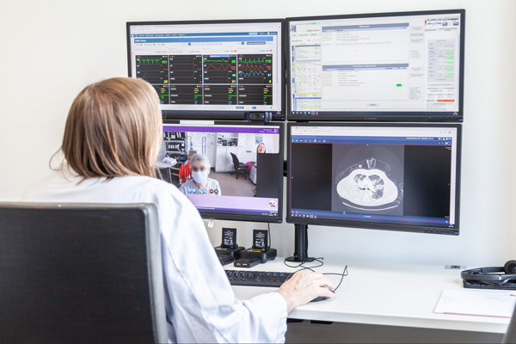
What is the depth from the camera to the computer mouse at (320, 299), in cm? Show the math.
Edge pixels: (310, 301), (328, 297)
Physical size across the line of sight ≈ 5.6 cm
Size in the image = √((328 − 310)² + (301 − 297)²) = 18 px
Focal length ≈ 470 px
Depth = focal length × physical size / size in the image = 470 × 5.6 / 18 = 146.2 cm
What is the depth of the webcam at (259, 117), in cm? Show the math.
Edge pixels: (246, 117), (272, 117)
Physical size across the line of sight ≈ 10.1 cm
Size in the image = 272 − 246 = 26 px
Depth = focal length × physical size / size in the image = 470 × 10.1 / 26 = 182.6 cm
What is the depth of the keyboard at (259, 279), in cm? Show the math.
Edge pixels: (226, 273), (291, 276)
Physical size across the line of sight ≈ 22.0 cm
Size in the image = √((291 − 226)² + (276 − 273)²) = 65 px
Depth = focal length × physical size / size in the image = 470 × 22.0 / 65 = 159.1 cm
